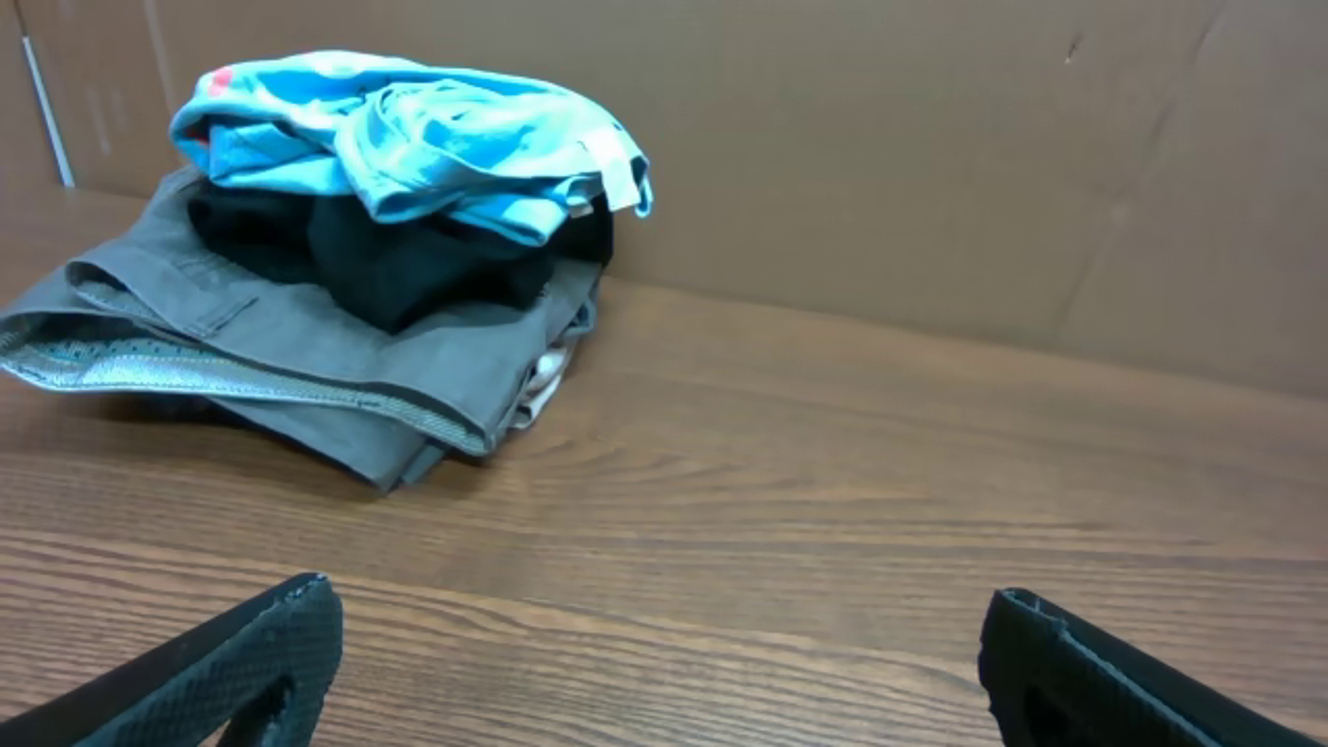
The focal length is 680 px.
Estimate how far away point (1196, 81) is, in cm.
52.9
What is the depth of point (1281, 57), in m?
0.519
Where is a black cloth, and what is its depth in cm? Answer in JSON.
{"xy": [395, 268], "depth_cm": 32.6}
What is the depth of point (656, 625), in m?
0.298
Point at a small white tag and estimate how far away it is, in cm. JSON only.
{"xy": [602, 144], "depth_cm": 38.0}
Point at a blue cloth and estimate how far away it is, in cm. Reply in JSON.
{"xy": [486, 146], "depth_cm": 34.0}
